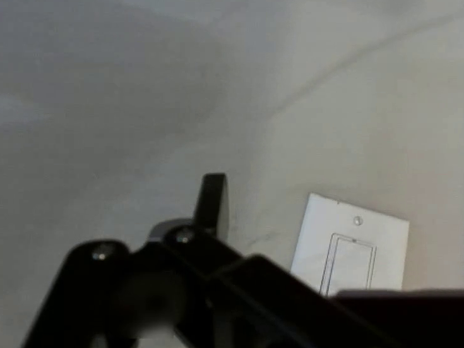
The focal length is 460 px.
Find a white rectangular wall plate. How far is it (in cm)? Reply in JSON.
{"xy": [351, 245], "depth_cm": 34.1}
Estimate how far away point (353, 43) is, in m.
0.430
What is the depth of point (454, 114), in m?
0.407
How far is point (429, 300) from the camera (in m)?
0.097
